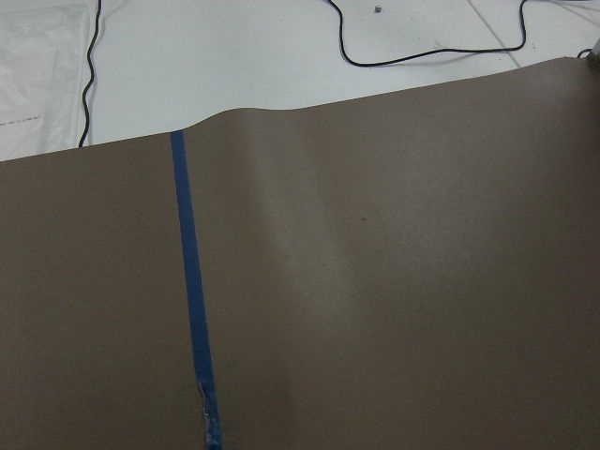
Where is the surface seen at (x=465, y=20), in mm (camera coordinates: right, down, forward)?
(228, -287, 601)

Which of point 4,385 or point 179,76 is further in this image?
point 179,76

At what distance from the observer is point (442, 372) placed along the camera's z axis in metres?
0.25

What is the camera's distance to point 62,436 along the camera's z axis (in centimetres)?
23.4

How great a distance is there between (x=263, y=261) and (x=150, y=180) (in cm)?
11.1

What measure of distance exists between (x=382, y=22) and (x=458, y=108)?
30.6 centimetres

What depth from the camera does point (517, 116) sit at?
0.35m

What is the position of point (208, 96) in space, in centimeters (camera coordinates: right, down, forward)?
(-11.1, -15.9, 52.7)

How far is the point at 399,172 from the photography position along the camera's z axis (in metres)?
0.32

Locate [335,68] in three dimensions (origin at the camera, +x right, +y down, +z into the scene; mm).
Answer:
(44, -201, 552)

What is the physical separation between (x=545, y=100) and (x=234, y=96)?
1.088ft

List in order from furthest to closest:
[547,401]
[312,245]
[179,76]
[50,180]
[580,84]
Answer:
1. [179,76]
2. [580,84]
3. [50,180]
4. [312,245]
5. [547,401]

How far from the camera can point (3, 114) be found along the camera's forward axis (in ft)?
1.68

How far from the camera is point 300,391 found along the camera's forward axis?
0.24 m

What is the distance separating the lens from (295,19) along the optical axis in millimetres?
604

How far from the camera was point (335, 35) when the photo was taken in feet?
1.93

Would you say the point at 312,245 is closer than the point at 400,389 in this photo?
No

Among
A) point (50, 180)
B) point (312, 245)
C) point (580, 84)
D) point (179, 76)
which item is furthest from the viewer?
point (179, 76)

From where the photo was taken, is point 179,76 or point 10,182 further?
point 179,76

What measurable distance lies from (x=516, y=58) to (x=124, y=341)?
564mm

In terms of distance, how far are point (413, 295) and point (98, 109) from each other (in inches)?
17.05

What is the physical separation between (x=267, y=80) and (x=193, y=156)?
0.810 feet

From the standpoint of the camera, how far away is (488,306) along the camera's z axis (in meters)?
0.27
